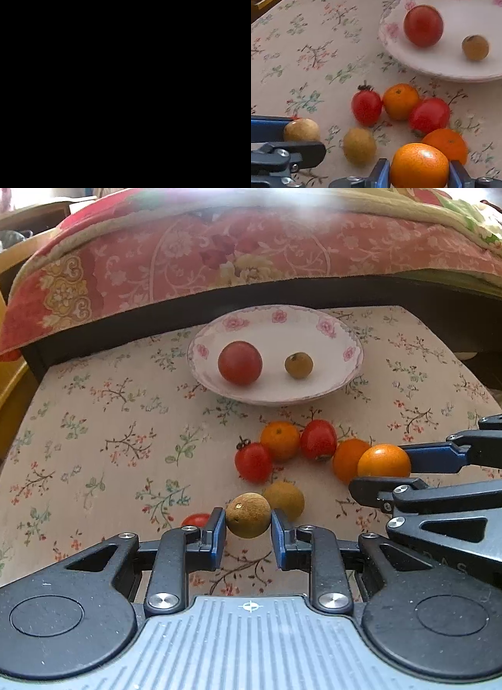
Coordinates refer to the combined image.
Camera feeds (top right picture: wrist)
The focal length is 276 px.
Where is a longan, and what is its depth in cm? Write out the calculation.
Position in the image: (359, 145)
Edge pixels: (359, 127), (359, 167)
Span in pixels = 167 - 127 = 40 px
Real span ≈ 3.0 cm
Distance = focal length * real span / span in pixels = 276 * 3.0 / 40 = 20.7 cm
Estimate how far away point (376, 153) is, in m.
0.216
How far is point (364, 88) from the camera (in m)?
0.227
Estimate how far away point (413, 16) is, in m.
0.268
